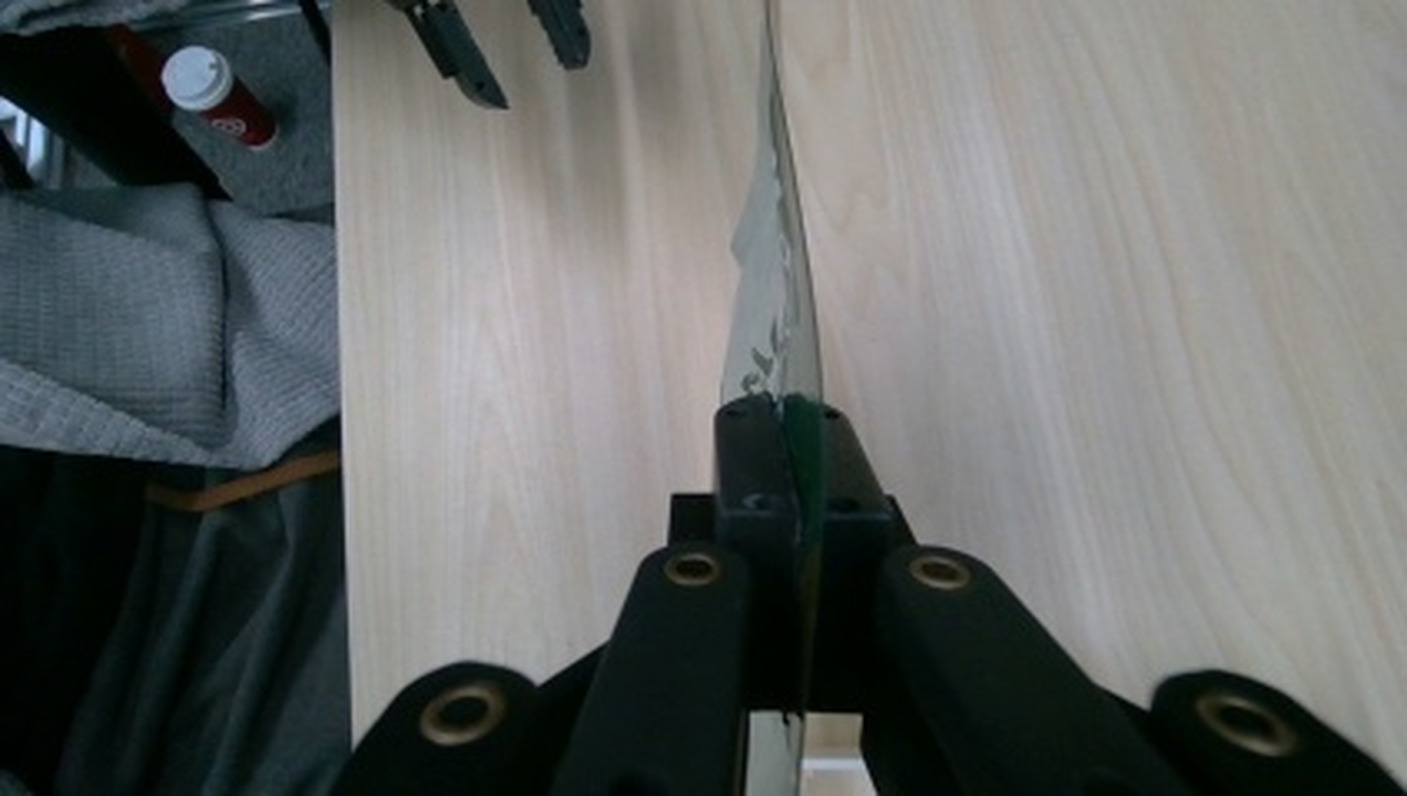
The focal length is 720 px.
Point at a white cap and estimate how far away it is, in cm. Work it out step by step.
Location: (197, 74)
Endpoints: (174, 101), (221, 54)
Span in the image = √((221 − 174)² + (101 − 54)²) = 66 px
True span ≈ 9.0 cm
Distance from the camera = focal length × true span / span in the image = 720 × 9.0 / 66 = 98.2 cm
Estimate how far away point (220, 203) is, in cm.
47.9
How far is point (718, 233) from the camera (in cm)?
33.0
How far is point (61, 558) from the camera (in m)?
0.33
